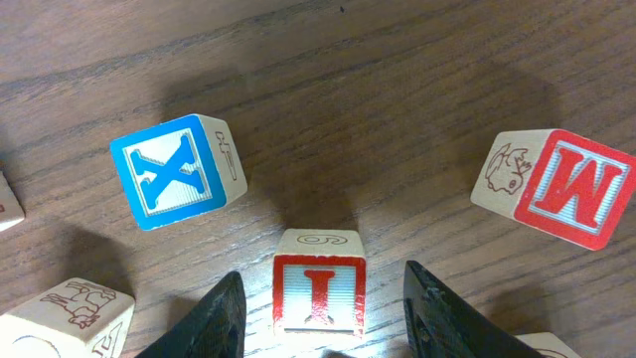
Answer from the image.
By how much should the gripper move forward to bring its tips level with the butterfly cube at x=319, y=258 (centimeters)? 0.9 cm.
